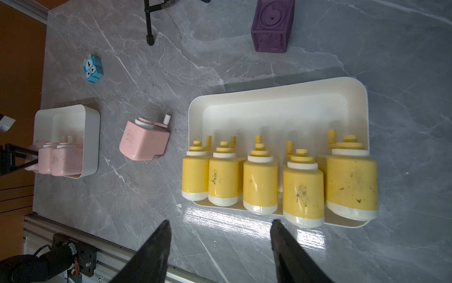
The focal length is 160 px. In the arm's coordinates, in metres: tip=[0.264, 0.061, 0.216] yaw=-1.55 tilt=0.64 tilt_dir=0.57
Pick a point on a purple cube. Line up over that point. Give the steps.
Purple cube: pixel (273, 16)
Spot straight below the gripper: (255, 187)
Gap right in the picture ≈ 0.025 m
Gap up in the picture ≈ 0.236 m
Picture right, in the arm's axes = (cos(yaw), sin(yaw)) = (cos(-1.55), sin(-1.55)) = (0.021, -1.000)
Picture up, in the arm's axes = (-sin(yaw), cos(yaw)) = (1.000, 0.021)
Move = gap right · picture right + gap up · picture up = 0.025 · (0.021, -1.000) + 0.236 · (1.000, 0.021) = (0.237, -0.020) m
Goal = tip + move = (0.264, 0.061) + (0.237, -0.020) = (0.501, 0.041) m
Distance to move = √(0.237² + (-0.020)²) = 0.238 m
Lined up already (within 0.02 m)? 0.238 ≥ 0.02, so no
